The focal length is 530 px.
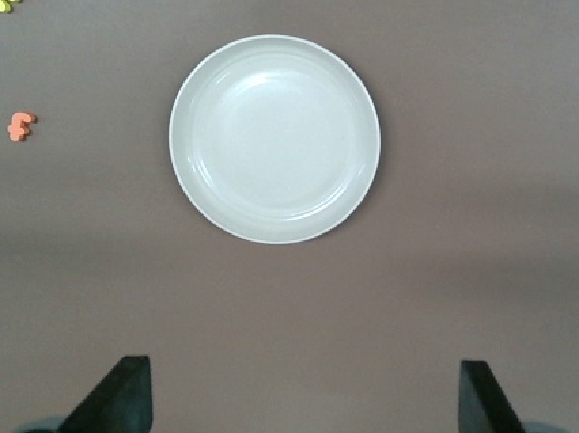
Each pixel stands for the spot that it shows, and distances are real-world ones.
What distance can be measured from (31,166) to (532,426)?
23.57 inches

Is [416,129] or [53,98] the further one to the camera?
[53,98]

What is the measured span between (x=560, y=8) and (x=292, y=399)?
486 mm

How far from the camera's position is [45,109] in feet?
1.764

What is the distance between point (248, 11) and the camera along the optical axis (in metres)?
0.488

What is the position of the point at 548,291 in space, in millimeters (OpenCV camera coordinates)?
(269, 78, 526)

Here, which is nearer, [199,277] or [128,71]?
[128,71]

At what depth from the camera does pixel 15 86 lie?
0.535 meters

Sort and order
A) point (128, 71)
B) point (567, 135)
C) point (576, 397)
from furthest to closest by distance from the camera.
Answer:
point (576, 397) > point (128, 71) > point (567, 135)

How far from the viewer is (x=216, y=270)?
1.850 ft

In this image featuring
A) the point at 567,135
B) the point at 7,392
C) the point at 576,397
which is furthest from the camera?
the point at 7,392

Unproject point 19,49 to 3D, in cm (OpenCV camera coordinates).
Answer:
(-25.9, -16.2, 52.4)

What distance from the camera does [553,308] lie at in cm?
53.1

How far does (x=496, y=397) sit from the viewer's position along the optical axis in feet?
0.405

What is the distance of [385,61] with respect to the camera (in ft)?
1.591

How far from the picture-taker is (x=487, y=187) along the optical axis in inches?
19.90

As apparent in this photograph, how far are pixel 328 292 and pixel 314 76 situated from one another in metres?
0.222

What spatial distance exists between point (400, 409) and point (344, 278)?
0.165 metres

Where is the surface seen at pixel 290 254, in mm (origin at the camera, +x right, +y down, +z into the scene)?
(2, 38, 549)

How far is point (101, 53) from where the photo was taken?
516 millimetres

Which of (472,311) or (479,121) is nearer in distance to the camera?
(479,121)

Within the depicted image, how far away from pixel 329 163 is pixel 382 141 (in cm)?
5.6

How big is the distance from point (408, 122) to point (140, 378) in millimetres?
404
